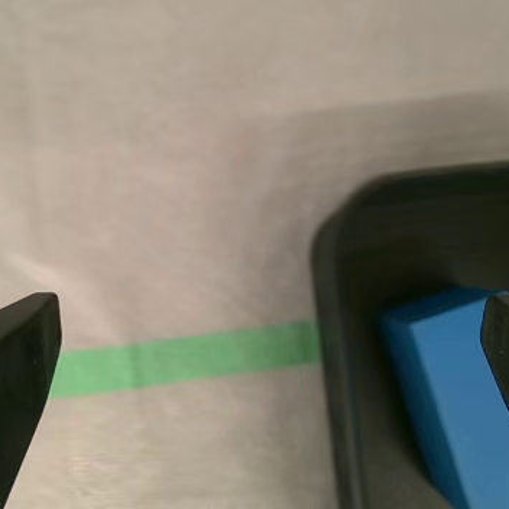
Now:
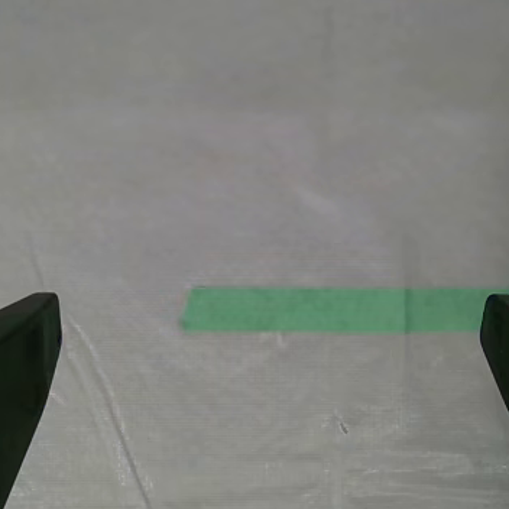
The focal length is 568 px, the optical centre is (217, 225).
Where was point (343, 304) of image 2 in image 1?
[71, 367]
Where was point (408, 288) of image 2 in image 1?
[134, 343]
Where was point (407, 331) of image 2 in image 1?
[138, 386]
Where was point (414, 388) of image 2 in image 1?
[152, 441]
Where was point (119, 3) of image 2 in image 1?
out of view
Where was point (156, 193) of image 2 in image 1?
out of view
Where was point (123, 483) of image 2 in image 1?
out of view
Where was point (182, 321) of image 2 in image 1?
out of view
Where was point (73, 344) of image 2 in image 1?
out of view
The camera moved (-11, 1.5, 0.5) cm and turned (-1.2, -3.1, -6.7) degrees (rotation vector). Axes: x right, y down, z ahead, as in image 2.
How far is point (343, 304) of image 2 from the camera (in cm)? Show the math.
Same point in image 1: (71, 367)
Lens distortion: small
With the camera's turn undone = (71, 367) rotated by (1.2, 3.1, 6.7) degrees = (89, 337)
Disparity in x = 89 - 343 = -254 px
Pixels from centre = 89 - 217 = -128 px
Depth = (focal length * move right - pixels from centre * move ahead) / disparity = (568 * (-11) - (-128) * 0.5) / (-254) = (-6248 - (-64)) / (-254) = -6184 / (-254) = 24.3 cm
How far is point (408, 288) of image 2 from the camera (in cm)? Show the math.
Same point in image 1: (134, 343)
Lens distortion: small
With the camera's turn undone = (134, 343) rotated by (1.2, 3.1, 6.7) degrees = (153, 321)
Disparity in x = 153 - 408 = -255 px
Pixels from centre = 153 - 217 = -64 px
Depth = (focal length * move right - pixels from centre * move ahead) / disparity = (568 * (-11) - (-64) * 0.5) / (-255) = (-6248 - (-32)) / (-255) = -6216 / (-255) = 24.4 cm
